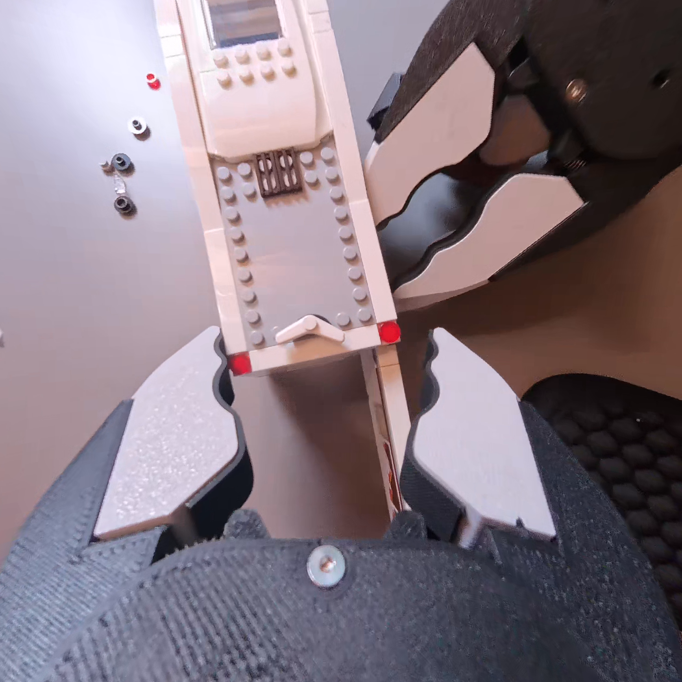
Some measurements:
[INFO] nearest pick (the spot at pixel column 334, row 98, the spot at pixel column 168, row 228): The spot at pixel column 334, row 98
[INFO] distance camera to the spot at pixel column 66, row 344: 180 millimetres
[INFO] the spot at pixel column 355, row 513 depth value: 187 millimetres
[INFO] farther one between the spot at pixel column 193, row 504 and the spot at pixel column 525, row 406: The spot at pixel column 525, row 406
[INFO] depth reading for the spot at pixel column 308, row 237: 123 millimetres
[INFO] measured distance the spot at pixel column 66, row 344 to the spot at pixel column 355, row 513: 198 millimetres
